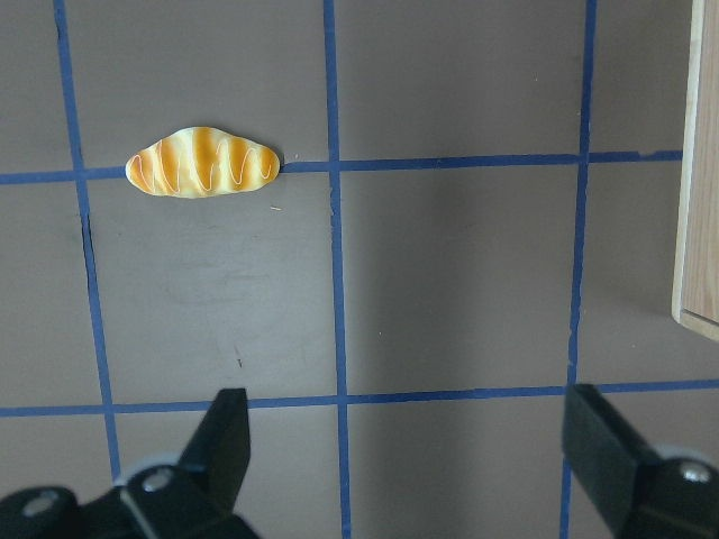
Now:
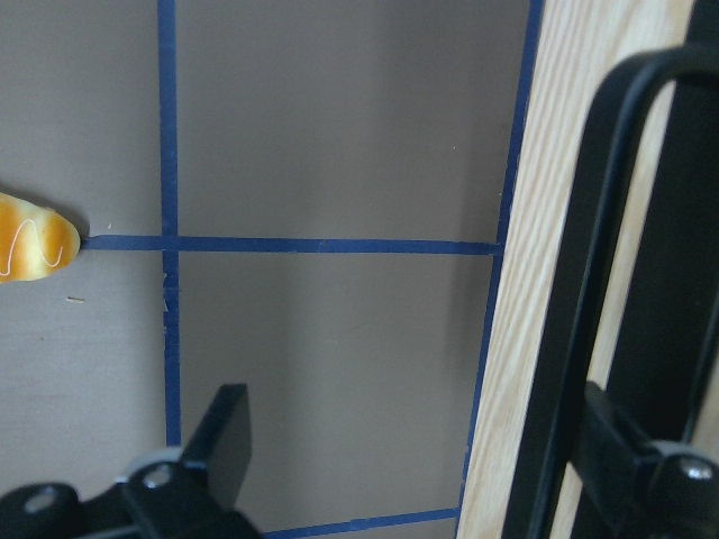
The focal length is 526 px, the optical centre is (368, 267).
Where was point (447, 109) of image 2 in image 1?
[529, 51]
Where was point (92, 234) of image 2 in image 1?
[286, 161]
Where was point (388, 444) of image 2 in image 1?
[501, 325]
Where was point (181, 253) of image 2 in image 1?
[341, 172]
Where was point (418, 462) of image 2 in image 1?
[529, 342]
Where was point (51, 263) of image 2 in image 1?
[264, 176]
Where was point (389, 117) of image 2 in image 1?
[483, 61]
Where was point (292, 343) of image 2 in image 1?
[421, 238]
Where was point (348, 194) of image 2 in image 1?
[457, 122]
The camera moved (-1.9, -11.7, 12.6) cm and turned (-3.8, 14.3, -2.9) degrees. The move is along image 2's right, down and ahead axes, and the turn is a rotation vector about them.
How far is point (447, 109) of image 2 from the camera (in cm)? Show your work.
Same point in image 1: (529, 51)
Lens distortion: small
With the camera's turn undone = (529, 51) rotated by (3.8, -14.3, 2.9) degrees = (407, 25)
Disparity in y = 25 − 109 = -84 px
Pixels from centre = 25 − 267 = -242 px
Depth = (focal length × move down − pixels from centre × move ahead) ÷ disparity = (526 × (-11.7) − (-242) × 12.6) ÷ (-84) = (-6154.2 − (-3049.2)) ÷ (-84) = -3105 ÷ (-84) = 37.0 cm
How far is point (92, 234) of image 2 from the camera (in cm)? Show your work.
Same point in image 1: (286, 161)
Lens distortion: small
With the camera's turn undone = (286, 161) rotated by (3.8, -14.3, 2.9) degrees = (147, 107)
Disparity in y = 107 − 234 = -127 px
Pixels from centre = 107 − 267 = -160 px
Depth = (focal length × move down − pixels from centre × move ahead) ÷ disparity = (526 × (-11.7) − (-160) × 12.6) ÷ (-127) = (-6154.2 − (-2016)) ÷ (-127) = -4138.2 ÷ (-127) = 32.6 cm
